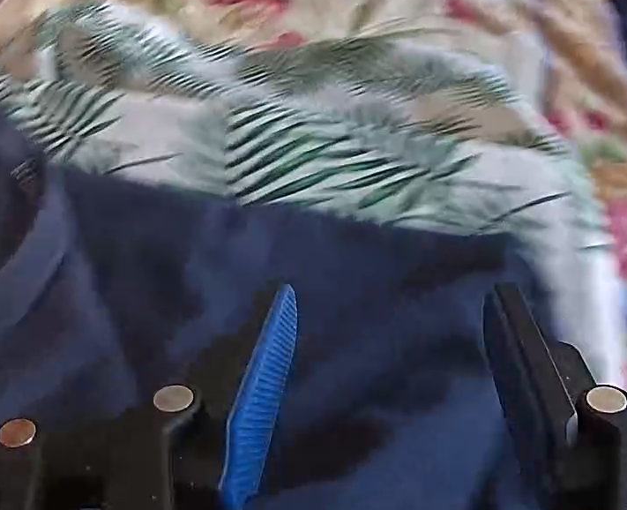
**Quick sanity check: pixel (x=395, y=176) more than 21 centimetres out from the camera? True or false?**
True

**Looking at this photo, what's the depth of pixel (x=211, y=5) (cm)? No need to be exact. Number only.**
81

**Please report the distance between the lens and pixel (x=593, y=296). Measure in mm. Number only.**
232

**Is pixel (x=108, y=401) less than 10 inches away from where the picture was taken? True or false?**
True

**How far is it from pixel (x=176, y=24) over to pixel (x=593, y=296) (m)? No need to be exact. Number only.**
0.74

